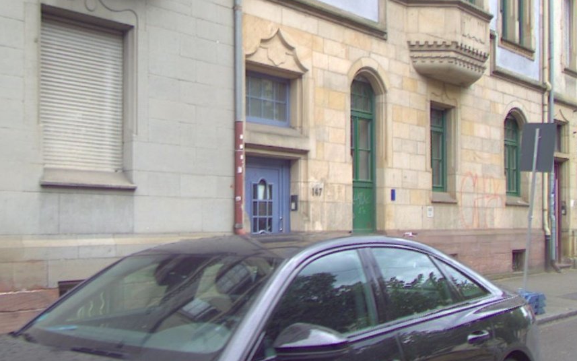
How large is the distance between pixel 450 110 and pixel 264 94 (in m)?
5.73

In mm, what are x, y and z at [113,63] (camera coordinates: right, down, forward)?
(-2155, -1393, 8062)

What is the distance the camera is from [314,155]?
36.1 ft

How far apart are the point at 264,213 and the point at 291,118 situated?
5.23 feet

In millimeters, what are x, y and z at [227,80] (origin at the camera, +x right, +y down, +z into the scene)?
(-864, -1341, 9438)

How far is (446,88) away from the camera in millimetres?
14640

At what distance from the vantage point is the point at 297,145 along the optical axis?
34.8ft

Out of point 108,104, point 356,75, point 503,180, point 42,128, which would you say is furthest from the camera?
point 503,180

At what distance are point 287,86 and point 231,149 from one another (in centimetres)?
203

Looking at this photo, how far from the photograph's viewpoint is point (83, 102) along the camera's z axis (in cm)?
771

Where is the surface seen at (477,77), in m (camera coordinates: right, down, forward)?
(3.73, -2.00, 14.84)

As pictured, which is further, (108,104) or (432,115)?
(432,115)

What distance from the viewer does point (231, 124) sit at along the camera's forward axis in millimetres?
9444

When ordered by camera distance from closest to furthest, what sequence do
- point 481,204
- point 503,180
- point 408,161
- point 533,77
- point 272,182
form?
point 272,182 < point 408,161 < point 481,204 < point 503,180 < point 533,77

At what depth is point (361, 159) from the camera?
42.8 feet

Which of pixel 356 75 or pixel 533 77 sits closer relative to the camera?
pixel 356 75

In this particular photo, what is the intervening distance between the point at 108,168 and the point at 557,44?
15.1m

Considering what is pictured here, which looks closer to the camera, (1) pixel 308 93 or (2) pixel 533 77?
(1) pixel 308 93

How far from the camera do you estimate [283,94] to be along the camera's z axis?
1100 centimetres

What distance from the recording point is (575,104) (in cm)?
2048

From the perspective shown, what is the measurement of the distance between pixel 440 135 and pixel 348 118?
8.79 ft

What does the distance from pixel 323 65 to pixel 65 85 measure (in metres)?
4.91

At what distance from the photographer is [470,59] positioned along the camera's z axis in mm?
14244
